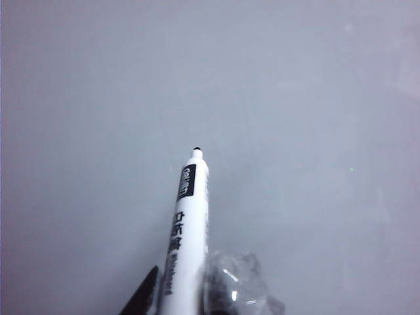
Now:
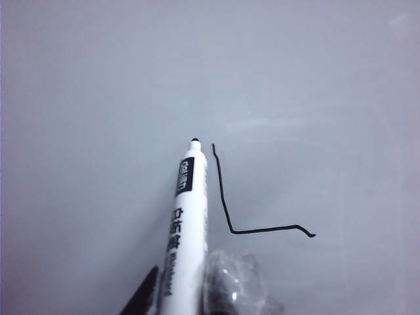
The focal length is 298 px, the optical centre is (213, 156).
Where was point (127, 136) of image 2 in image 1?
[112, 109]
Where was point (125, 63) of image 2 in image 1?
[109, 67]
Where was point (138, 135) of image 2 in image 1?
[118, 108]
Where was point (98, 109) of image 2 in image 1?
[94, 94]
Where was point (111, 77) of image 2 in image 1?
[102, 75]
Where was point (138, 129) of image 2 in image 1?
[118, 105]
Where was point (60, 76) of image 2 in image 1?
[70, 75]
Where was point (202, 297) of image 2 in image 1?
on the gripper
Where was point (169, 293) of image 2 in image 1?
on the gripper
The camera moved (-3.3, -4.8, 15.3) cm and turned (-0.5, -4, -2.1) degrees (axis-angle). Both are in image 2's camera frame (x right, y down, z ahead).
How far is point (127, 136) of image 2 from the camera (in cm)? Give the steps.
Same point in image 1: (112, 109)
Lens distortion: small
Without the rotation = (112, 109) rotated by (0.5, 4, 2.1) degrees = (136, 104)
Shift in y = 104 - 136 = -32 px
Pixels from centre = 104 - 156 = -52 px
Depth = (focal length · move down - pixels from centre · move ahead) / shift = (298 · (-4.8) - (-52) · 15.3) / (-32) = (-1430.4 - (-795.6)) / (-32) = -634.8 / (-32) = 19.8 cm
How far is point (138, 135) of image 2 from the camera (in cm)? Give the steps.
Same point in image 1: (118, 108)
Lens distortion: small
Without the rotation = (118, 108) rotated by (0.5, 4, 2.1) degrees = (142, 103)
Shift in y = 103 - 135 = -32 px
Pixels from centre = 103 - 156 = -53 px
Depth = (focal length · move down - pixels from centre · move ahead) / shift = (298 · (-4.8) - (-53) · 15.3) / (-32) = (-1430.4 - (-810.9)) / (-32) = -619.5 / (-32) = 19.4 cm
